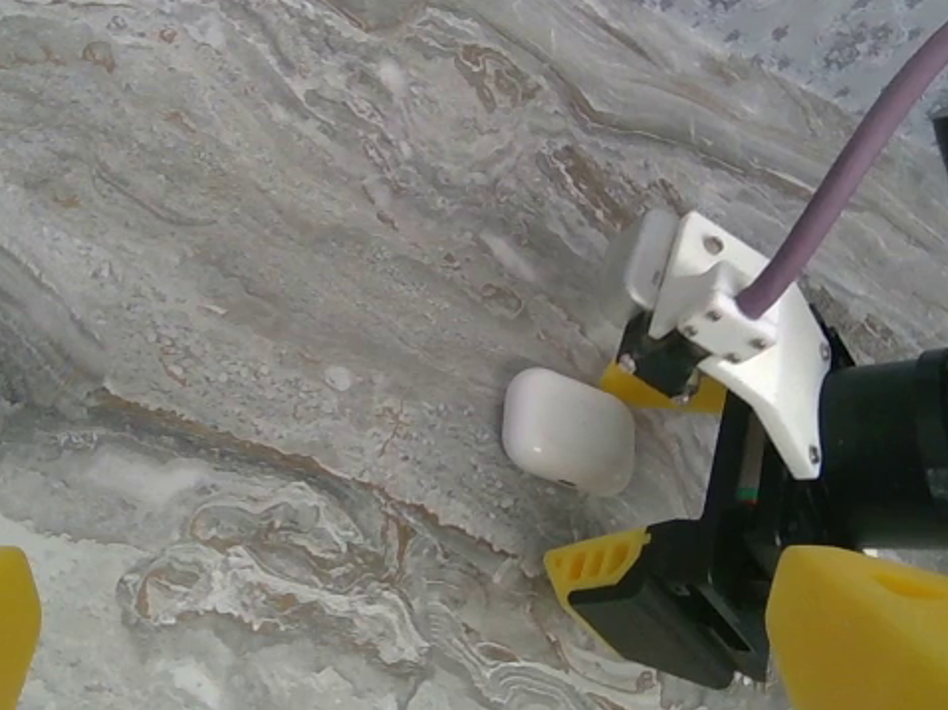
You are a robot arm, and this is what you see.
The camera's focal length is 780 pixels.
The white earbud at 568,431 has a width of 4.2 cm.
